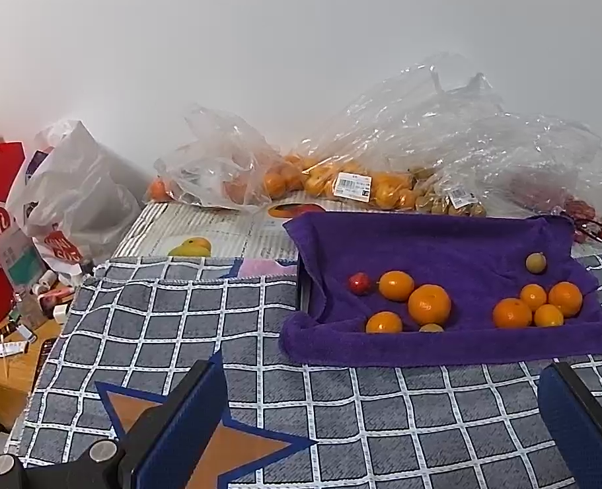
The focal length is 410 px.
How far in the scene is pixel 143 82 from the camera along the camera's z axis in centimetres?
62.4

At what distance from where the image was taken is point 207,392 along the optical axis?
102 millimetres

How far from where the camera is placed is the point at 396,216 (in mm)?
506

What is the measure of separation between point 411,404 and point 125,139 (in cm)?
64.7

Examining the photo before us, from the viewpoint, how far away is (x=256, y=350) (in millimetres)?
370

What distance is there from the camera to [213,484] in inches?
10.28

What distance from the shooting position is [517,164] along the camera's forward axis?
1.645 feet

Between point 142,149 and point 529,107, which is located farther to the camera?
point 142,149

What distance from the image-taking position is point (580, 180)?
56.0 centimetres

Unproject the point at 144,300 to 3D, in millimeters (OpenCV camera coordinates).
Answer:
(-177, 60, 429)

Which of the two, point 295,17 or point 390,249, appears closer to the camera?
point 390,249

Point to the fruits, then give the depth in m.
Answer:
(429, 304), 0.372 m

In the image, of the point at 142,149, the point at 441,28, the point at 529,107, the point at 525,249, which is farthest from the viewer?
the point at 142,149

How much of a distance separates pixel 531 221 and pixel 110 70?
721mm

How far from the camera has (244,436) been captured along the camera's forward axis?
0.979ft

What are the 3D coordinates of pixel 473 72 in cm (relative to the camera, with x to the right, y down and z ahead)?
(26.4, -28.0, 56.5)

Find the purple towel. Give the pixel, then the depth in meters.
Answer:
(449,250), 0.488 meters

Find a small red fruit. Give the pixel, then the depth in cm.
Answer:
(359,283), 42.2 cm

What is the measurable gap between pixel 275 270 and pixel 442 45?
42.3 cm

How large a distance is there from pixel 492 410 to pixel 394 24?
53.7 cm
